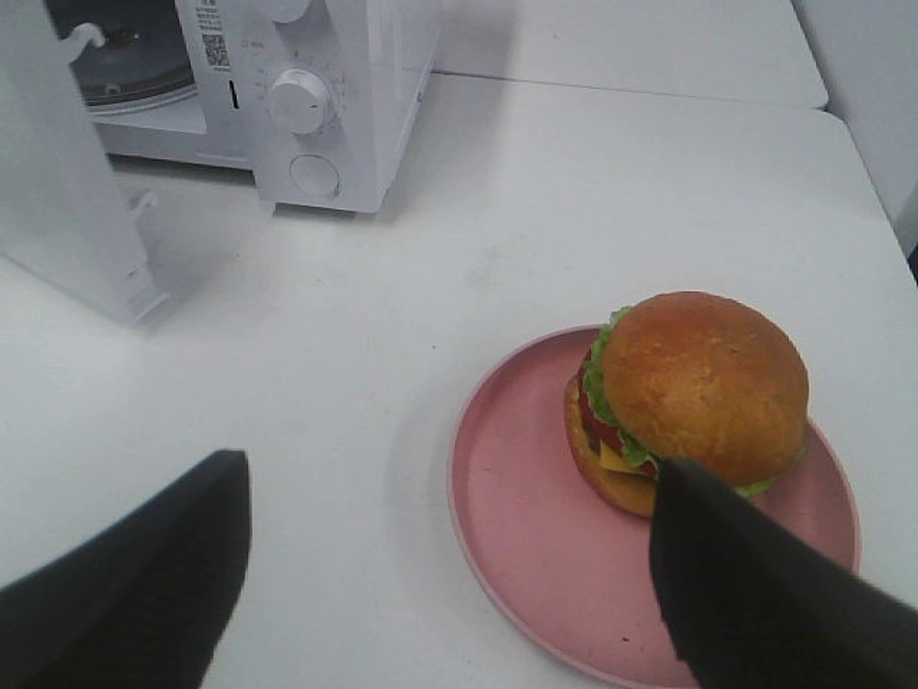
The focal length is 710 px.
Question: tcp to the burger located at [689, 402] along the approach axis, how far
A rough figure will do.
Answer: 17 cm.

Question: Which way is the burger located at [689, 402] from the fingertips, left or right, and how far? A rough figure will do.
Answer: Right by 10 cm.

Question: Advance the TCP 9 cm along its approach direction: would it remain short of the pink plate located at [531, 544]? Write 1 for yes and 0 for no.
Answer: 1

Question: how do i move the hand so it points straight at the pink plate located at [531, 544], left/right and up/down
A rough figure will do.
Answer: Right by 4 cm, then down by 17 cm.

